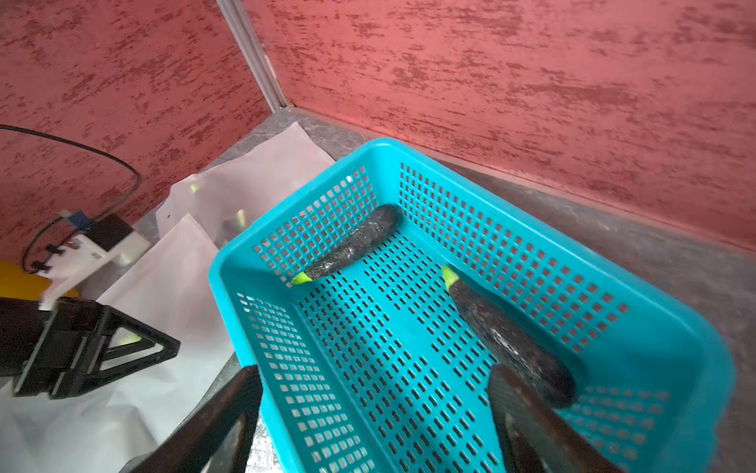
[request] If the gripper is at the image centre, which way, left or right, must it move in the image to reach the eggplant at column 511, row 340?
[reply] Right.
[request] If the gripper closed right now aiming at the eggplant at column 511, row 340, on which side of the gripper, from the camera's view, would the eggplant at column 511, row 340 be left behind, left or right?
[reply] Right.
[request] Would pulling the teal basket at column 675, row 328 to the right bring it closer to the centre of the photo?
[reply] No.
